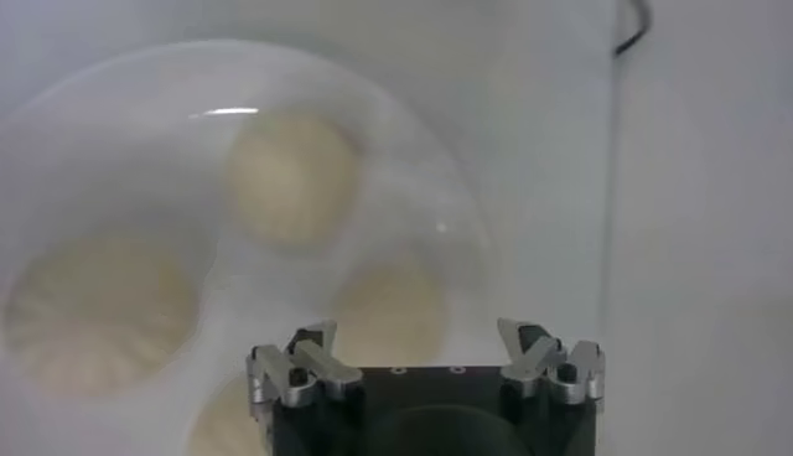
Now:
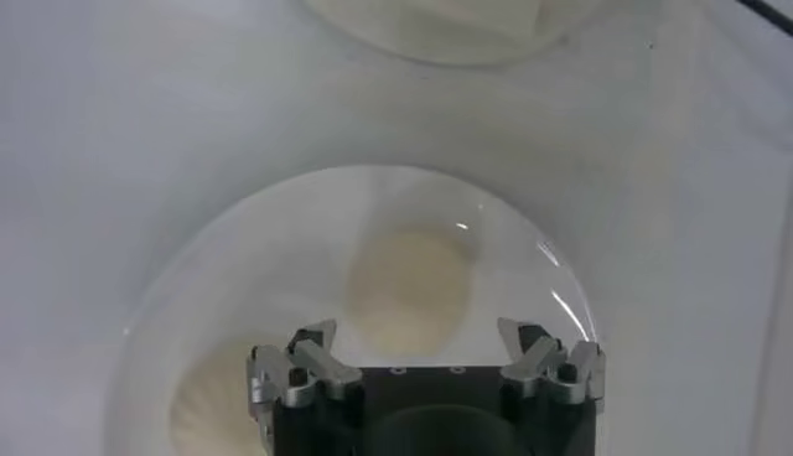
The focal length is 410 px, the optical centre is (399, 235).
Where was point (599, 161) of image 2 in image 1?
[468, 63]
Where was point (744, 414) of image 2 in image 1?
[597, 287]
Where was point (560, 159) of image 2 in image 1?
[434, 58]
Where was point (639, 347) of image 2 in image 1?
[515, 232]
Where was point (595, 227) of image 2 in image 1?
[469, 123]
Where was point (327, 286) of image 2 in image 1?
[206, 172]
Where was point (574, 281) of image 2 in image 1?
[454, 168]
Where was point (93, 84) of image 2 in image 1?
out of view
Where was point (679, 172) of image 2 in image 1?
[534, 78]
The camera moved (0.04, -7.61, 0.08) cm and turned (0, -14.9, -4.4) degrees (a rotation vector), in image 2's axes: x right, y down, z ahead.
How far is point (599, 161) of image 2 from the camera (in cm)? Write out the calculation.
In image 1: (468, 63)
Lens distortion: small
With the camera's turn undone = (468, 63) rotated by (0, 14.9, 4.4) degrees = (600, 59)
Disparity in y = 59 − 161 = -102 px
Pixels from centre = 59 − 235 = -176 px
Depth = (focal length × move down − pixels from centre × move ahead) ÷ disparity = (410 × (-7.61) − (-176) × 0.08) ÷ (-102) = (-3120.1 − (-14.08)) ÷ (-102) = -3106.02 ÷ (-102) = 30.5 cm
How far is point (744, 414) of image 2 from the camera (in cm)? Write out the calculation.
In image 1: (597, 287)
Lens distortion: small
With the camera's turn undone = (597, 287) rotated by (0, 14.9, 4.4) degrees = (745, 319)
Disparity in y = 319 − 414 = -95 px
Pixels from centre = 319 − 235 = 84 px
Depth = (focal length × move down − pixels from centre × move ahead) ÷ disparity = (410 × (-7.61) − 84 × 0.08) ÷ (-95) = (-3120.1 − 6.72) ÷ (-95) = -3126.82 ÷ (-95) = 32.9 cm
